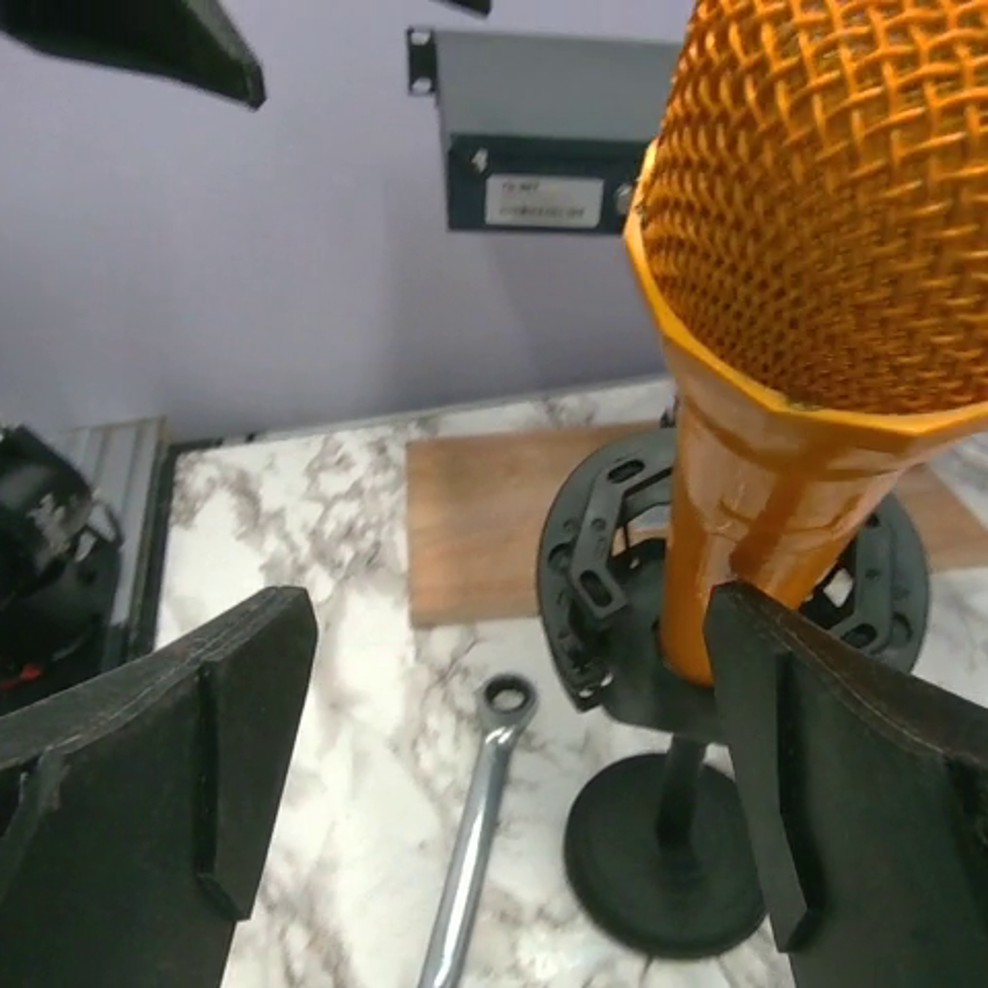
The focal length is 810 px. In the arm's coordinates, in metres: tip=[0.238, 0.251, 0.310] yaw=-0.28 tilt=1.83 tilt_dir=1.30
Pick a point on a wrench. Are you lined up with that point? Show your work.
Wrench: at (509, 700)
Going straight down, the gripper lands: below the picture
Error right in the picture ~ -0.005 m
Error up in the picture ~ 0.227 m
Picture right, in the arm's axes = (cos(yaw), sin(yaw)) = (cos(-0.28), sin(-0.28)) = (0.961, -0.276)
Picture up, in the arm's axes = (-sin(yaw), cos(yaw)) = (0.276, 0.961)
Move = error right * picture right + error up * picture up = -0.005 * (0.961, -0.276) + 0.227 * (0.276, 0.961) = (0.058, 0.220) m
Goal = tip + move = (0.238, 0.251) + (0.058, 0.220) = (0.296, 0.471) m
Length of the move = sqrt(0.058**2 + 0.220**2) = 0.228 m
Lined up (within 0.02 m)? 0.228 >= 0.02, so no
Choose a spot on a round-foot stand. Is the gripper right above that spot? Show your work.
Round-foot stand: at (655, 842)
Going straight down, the gripper lands: below the picture
Error right in the picture ~ 0.072 m
Error up in the picture ~ 0.123 m
Picture right, in the arm's axes = (cos(yaw), sin(yaw)) = (cos(-0.28), sin(-0.28)) = (0.961, -0.276)
Picture up, in the arm's axes = (-sin(yaw), cos(yaw)) = (0.276, 0.961)
Move = error right * picture right + error up * picture up = 0.072 * (0.961, -0.276) + 0.123 * (0.276, 0.961) = (0.103, 0.098) m
Goal = tip + move = (0.238, 0.251) + (0.103, 0.098) = (0.341, 0.349) m
Length of the move = sqrt(0.103**2 + 0.098**2) = 0.142 m
Lined up (within 0.02 m)? 0.142 >= 0.02, so no
